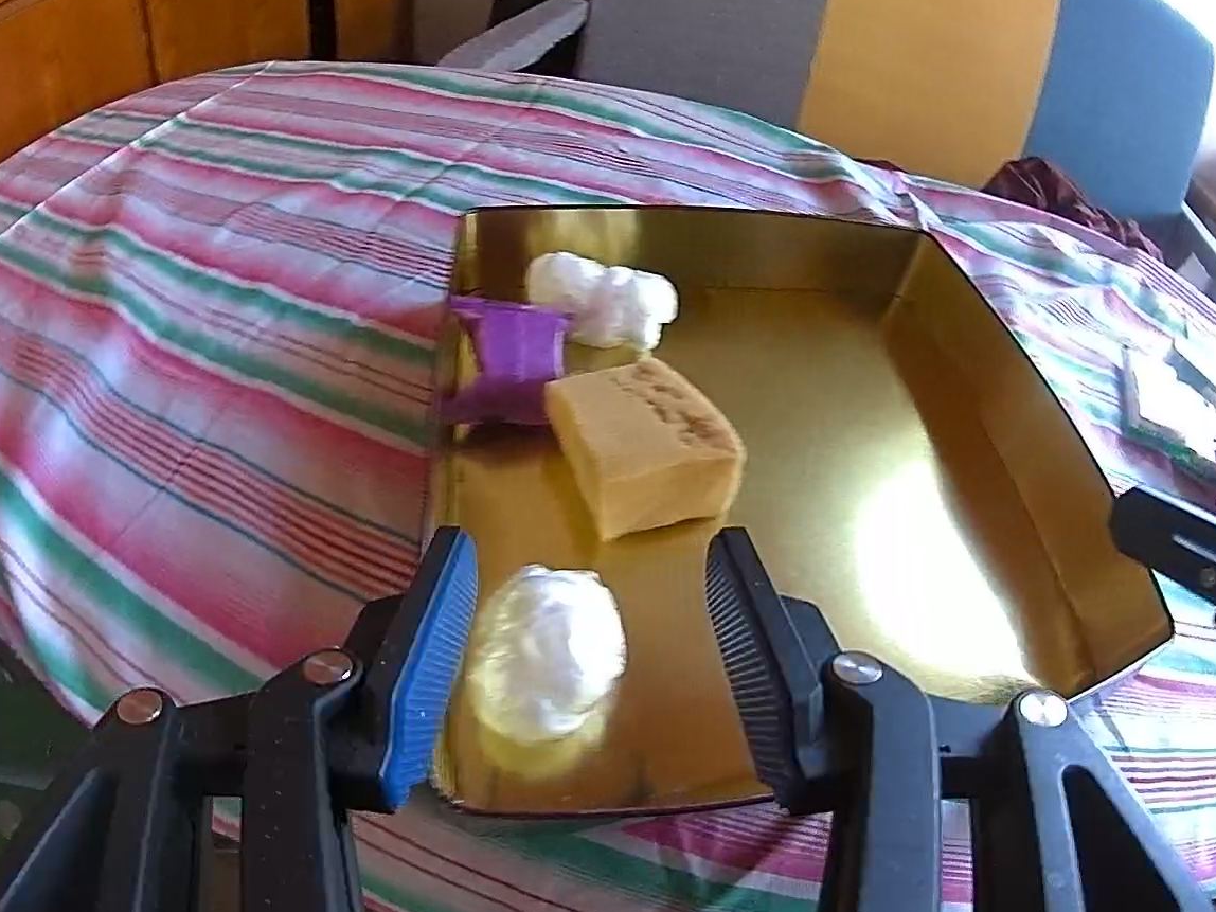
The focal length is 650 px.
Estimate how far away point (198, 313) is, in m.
0.32
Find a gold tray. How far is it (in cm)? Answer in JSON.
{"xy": [1007, 373], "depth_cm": 28.4}
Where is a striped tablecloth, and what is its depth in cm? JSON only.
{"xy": [181, 288], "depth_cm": 33.6}
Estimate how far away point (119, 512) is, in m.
0.23
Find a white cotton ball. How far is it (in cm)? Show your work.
Position in the image: (600, 299)
Opposite edges: (525, 287), (670, 322)
Size in pixels = sqrt((670 - 525)^2 + (322 - 287)^2) = 149 px
Physical size: about 7.2 cm
Depth = focal length * physical size / size in pixels = 650 * 7.2 / 149 = 31.4 cm
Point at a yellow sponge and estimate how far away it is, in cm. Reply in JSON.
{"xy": [647, 447], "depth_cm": 23.4}
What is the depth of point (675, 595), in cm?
23.2
